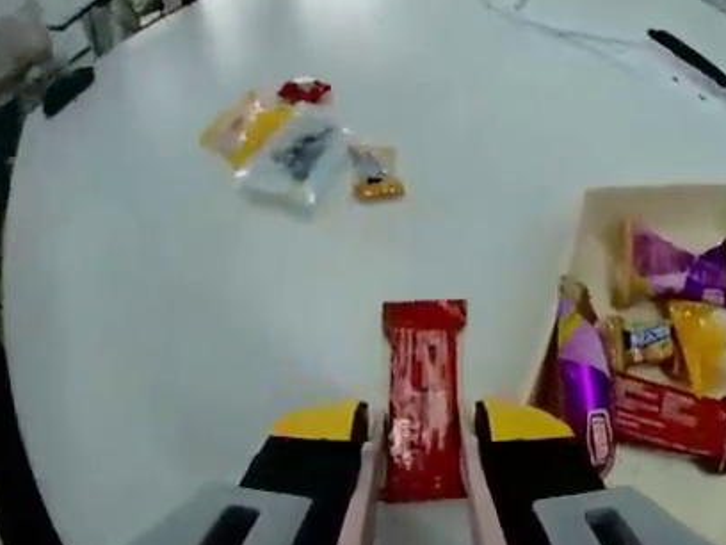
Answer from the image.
Pixel (429, 307) is at a depth of 15.7 centimetres.
Checking pixel (226, 406) against pixel (422, 209), the farther from the camera turns out to be pixel (422, 209).
Comparing pixel (112, 326) and pixel (146, 225), the smaller distance from the camera belongs to pixel (112, 326).
The camera's distance to pixel (700, 113) comes out to 21.0 centimetres.
From the lens, pixel (228, 59) is about 32.3 centimetres away.
Pixel (422, 209) and pixel (429, 307) are 6.2 centimetres apart.
